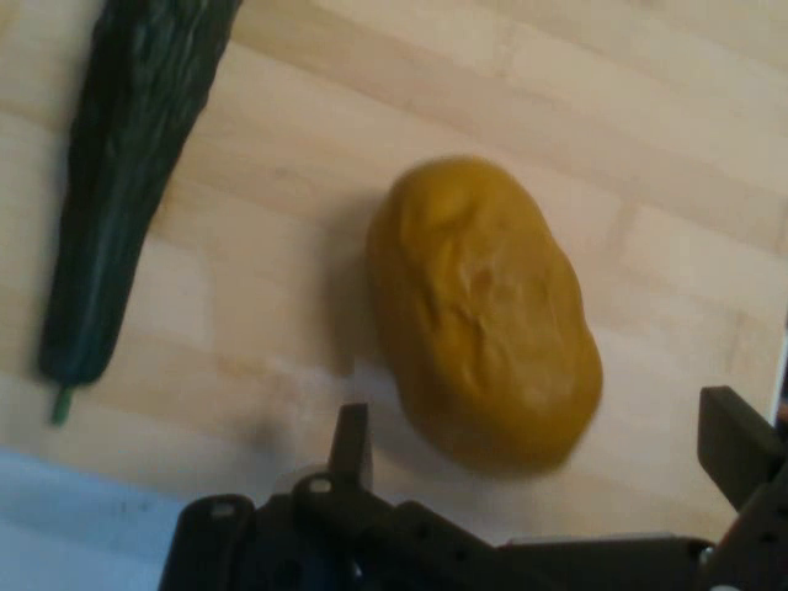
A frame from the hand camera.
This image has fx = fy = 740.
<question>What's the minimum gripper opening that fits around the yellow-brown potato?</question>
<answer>6 centimetres</answer>
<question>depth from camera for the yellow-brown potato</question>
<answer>20 centimetres</answer>
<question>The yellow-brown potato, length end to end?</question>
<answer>9 centimetres</answer>
